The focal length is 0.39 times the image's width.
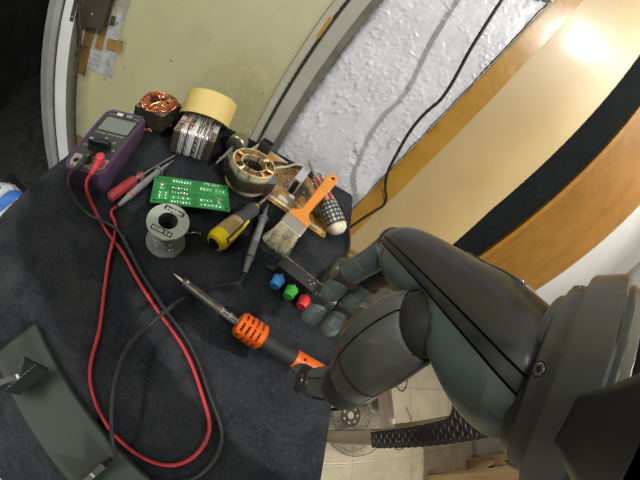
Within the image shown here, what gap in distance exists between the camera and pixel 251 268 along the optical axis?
0.26 metres

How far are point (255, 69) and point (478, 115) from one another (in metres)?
0.42

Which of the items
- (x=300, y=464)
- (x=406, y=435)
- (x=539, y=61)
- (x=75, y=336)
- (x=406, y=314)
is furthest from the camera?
(x=406, y=435)

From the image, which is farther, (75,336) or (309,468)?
(309,468)

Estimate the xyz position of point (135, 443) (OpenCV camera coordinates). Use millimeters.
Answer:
(-137, 151, 106)

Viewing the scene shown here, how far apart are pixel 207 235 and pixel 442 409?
1.67 m

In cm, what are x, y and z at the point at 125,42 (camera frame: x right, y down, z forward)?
(-39.7, -40.3, 28.6)

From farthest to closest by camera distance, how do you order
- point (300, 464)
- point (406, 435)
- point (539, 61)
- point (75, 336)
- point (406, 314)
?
point (406, 435), point (539, 61), point (300, 464), point (75, 336), point (406, 314)

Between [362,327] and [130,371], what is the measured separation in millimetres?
186

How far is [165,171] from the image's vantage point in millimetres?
268

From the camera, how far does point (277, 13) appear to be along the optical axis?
28.7cm

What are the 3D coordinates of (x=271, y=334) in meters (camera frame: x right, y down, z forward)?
(-0.043, 0.085, 0.212)

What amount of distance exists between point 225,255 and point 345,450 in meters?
1.04

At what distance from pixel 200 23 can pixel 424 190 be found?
0.56 meters

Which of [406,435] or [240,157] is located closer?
[240,157]

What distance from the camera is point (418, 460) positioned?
89.1 cm

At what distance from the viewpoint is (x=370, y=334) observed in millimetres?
86

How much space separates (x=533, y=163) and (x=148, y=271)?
2.369 feet

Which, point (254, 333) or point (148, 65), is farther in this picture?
point (148, 65)

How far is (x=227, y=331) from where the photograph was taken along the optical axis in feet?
0.69

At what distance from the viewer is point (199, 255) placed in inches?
9.33

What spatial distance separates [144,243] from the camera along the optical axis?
20.6 cm

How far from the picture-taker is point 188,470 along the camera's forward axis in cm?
11.5
